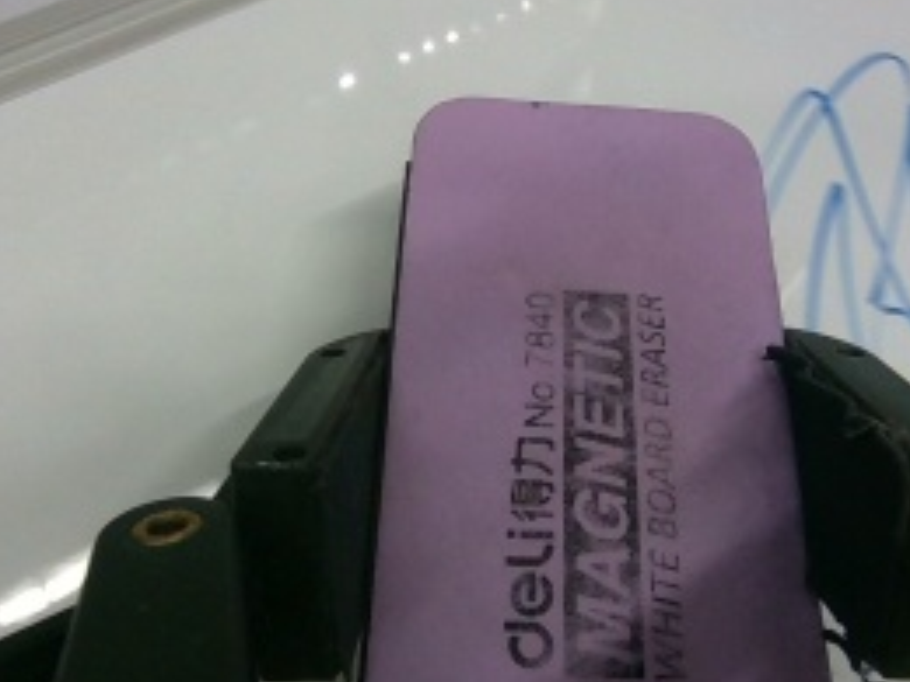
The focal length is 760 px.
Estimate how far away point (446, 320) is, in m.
0.089
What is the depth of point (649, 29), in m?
0.158
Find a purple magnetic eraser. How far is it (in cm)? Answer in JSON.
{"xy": [596, 652], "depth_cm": 7.6}
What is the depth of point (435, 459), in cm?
8.3
